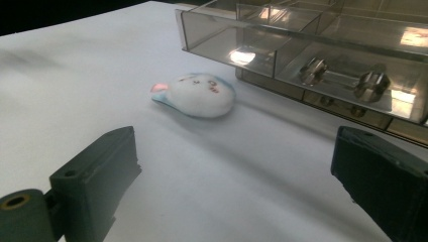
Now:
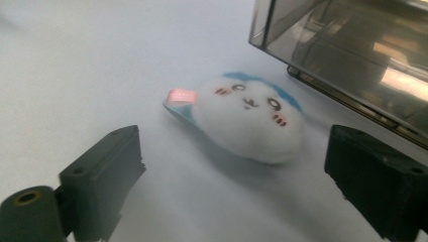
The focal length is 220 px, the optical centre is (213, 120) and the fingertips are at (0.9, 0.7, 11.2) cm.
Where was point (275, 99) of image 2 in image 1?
[213, 81]
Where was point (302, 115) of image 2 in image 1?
[232, 90]
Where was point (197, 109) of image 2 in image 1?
[169, 92]
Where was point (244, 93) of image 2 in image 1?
[194, 78]
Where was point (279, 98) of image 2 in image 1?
[216, 80]
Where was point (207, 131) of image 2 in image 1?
[174, 103]
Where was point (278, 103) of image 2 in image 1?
[214, 82]
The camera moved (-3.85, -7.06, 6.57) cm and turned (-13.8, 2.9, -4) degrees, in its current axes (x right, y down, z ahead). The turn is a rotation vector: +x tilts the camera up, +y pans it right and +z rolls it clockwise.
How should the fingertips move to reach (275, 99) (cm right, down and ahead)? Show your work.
In image 1: (213, 81)
Lens distortion: small
Without the rotation = (213, 81) rotated by (13.8, -2.9, 4) degrees = (206, 22)
Shift in y = 22 - 99 = -77 px
Pixels from centre = 22 - 120 = -98 px
Depth = (focal length * move down - pixels from centre * move ahead) / shift = (220 * (-7.06) - (-98) * 6.57) / (-77) = (-1553.2 - (-643.86)) / (-77) = -909.34 / (-77) = 11.8 cm
Right of the camera = (x - centre x) * depth / focal length = (275 - 213) * 11.8 / 220 = 3.3 cm
Down from the camera = (y - centre y) * depth / focal length = (99 - 120) * 11.8 / 220 = -1.1 cm
Offset = (right, down, depth) - fingertips = (3.3, -1.1, 11.8) - (0.9, 0.7, 11.2) = (2.4, -1.8, 0.6) cm
Is that point where the fingertips would close? maybe
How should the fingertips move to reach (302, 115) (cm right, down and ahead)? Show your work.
In image 1: (232, 90)
Lens distortion: small
Without the rotation = (232, 90) rotated by (13.8, -2.9, 4) degrees = (226, 34)
Shift in y = 34 - 115 = -81 px
Pixels from centre = 34 - 120 = -86 px
Depth = (focal length * move down - pixels from centre * move ahead) / shift = (220 * (-7.06) - (-86) * 6.57) / (-81) = (-1553.2 - (-565.02)) / (-81) = -988.18 / (-81) = 12.2 cm
Right of the camera = (x - centre x) * depth / focal length = (302 - 213) * 12.2 / 220 = 4.9 cm
Down from the camera = (y - centre y) * depth / focal length = (115 - 120) * 12.2 / 220 = -0.3 cm
Offset = (right, down, depth) - fingertips = (4.9, -0.3, 12.2) - (0.9, 0.7, 11.2) = (4.0, -1.0, 1.0) cm
Is that point where the fingertips would close? maybe
